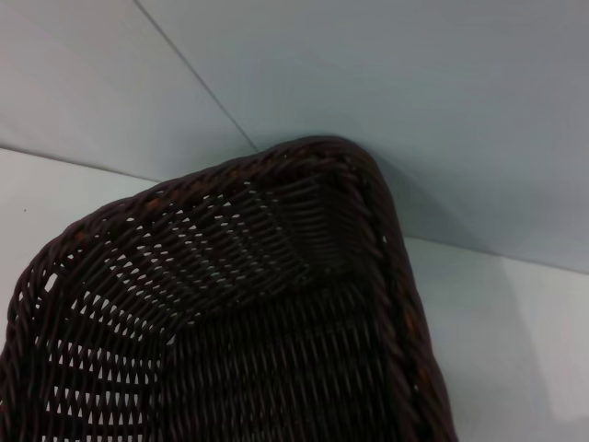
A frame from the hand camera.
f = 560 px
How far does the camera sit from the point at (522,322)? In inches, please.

12.2 in

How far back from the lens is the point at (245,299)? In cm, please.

36.2 cm

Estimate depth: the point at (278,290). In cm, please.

35.6 cm

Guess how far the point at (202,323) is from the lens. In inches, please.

14.5 in

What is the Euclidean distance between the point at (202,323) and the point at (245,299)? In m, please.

0.034 m

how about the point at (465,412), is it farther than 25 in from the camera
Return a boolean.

False

